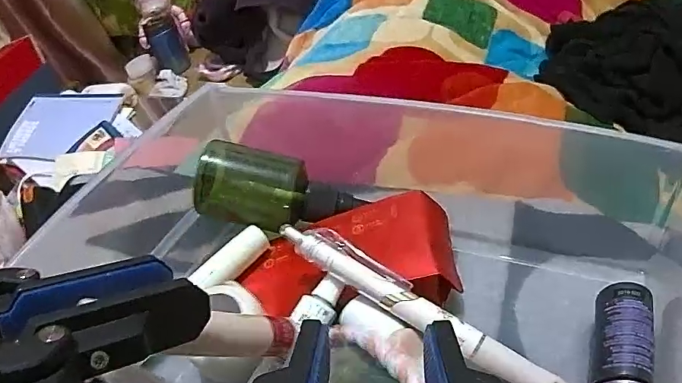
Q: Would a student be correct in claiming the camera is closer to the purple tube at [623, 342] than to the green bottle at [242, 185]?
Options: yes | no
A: yes
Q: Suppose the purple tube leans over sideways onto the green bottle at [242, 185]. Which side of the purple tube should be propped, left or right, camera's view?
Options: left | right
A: left
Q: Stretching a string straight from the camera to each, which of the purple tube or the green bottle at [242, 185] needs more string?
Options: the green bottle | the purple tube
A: the green bottle
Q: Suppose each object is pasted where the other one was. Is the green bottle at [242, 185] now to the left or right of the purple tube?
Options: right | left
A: right
